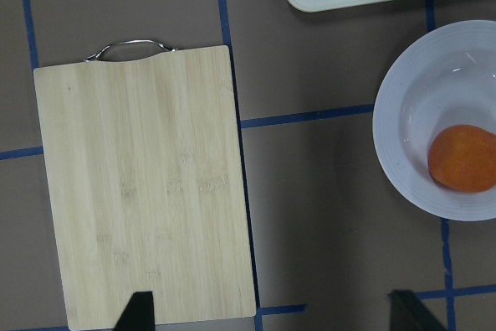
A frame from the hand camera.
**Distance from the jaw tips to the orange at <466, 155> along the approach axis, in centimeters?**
Approx. 25.3 centimeters.

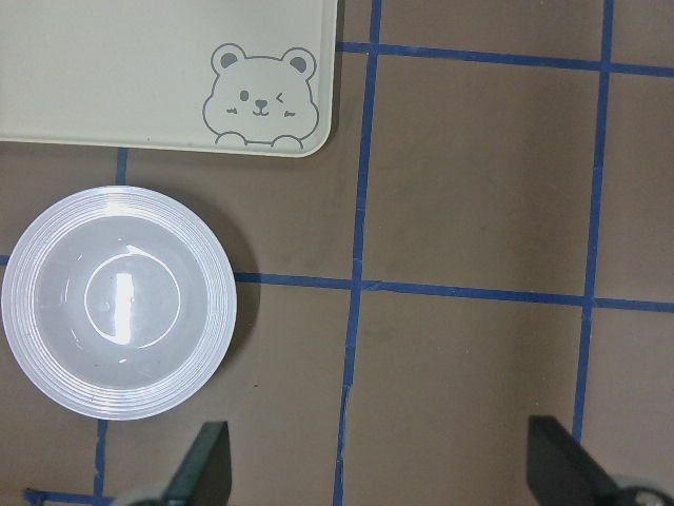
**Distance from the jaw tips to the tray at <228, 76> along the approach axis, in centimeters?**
Approx. 35.3 centimeters.

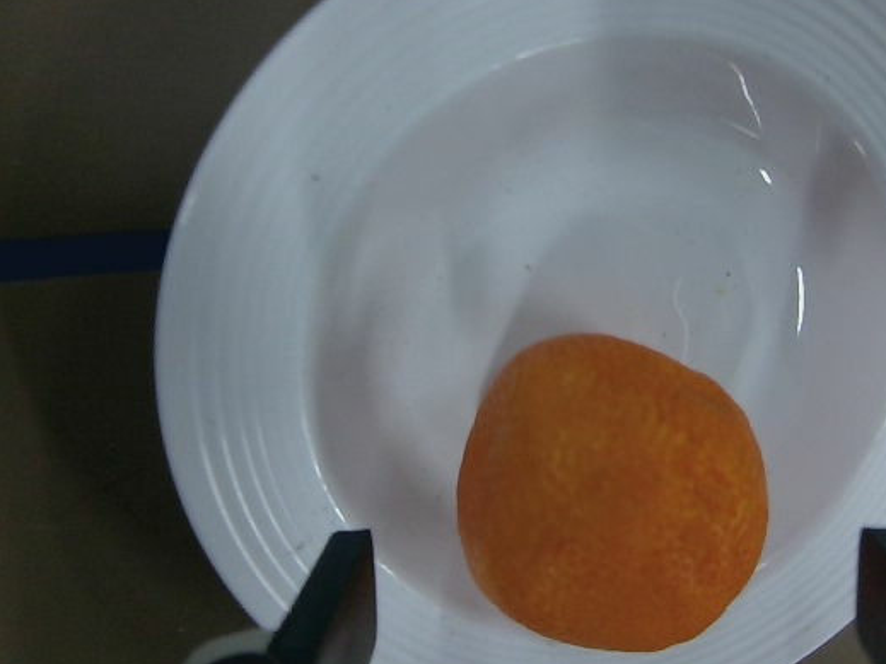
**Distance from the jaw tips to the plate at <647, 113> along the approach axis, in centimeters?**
Approx. 4.9 centimeters.

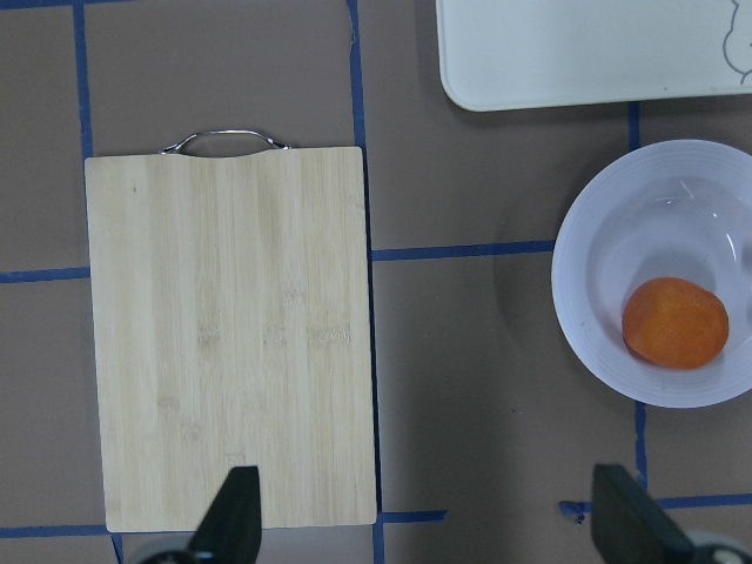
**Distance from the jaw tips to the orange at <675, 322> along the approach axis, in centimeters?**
Approx. 26.7 centimeters.

